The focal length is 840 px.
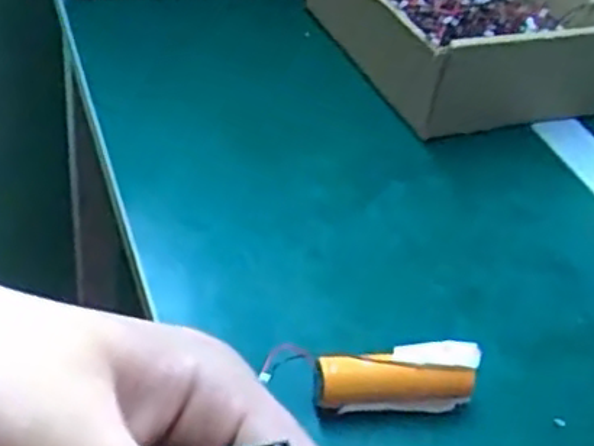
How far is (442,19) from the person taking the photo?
67.0 cm

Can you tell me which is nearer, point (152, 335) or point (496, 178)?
point (152, 335)

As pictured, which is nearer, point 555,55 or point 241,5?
point 555,55

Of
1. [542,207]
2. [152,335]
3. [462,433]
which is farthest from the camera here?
[542,207]

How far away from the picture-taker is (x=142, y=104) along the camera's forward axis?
720mm

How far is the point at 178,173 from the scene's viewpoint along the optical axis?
2.322ft

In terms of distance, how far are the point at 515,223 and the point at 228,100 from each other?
28.3 centimetres

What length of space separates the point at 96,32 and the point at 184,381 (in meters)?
0.531

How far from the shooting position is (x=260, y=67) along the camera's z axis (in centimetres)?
70.0

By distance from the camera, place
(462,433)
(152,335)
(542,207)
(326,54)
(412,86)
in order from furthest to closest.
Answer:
(326,54) > (412,86) > (542,207) > (462,433) > (152,335)

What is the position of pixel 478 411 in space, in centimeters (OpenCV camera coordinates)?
(8.5, 8.9, 40.1)

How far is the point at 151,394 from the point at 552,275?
32.9cm

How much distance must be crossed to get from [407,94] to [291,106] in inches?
4.89

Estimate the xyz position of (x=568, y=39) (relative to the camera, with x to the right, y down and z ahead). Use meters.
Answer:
(0.177, -0.120, 0.558)

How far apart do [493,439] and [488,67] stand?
0.852 ft

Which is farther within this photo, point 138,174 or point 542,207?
point 138,174

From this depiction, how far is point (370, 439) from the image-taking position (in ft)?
1.240

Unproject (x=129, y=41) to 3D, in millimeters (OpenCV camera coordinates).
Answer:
(-139, -151, 694)

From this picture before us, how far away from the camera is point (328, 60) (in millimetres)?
671

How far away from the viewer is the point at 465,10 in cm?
67.6

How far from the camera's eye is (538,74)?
0.570 m

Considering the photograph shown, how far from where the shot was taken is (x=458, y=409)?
0.398m

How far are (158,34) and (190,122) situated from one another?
0.256 ft
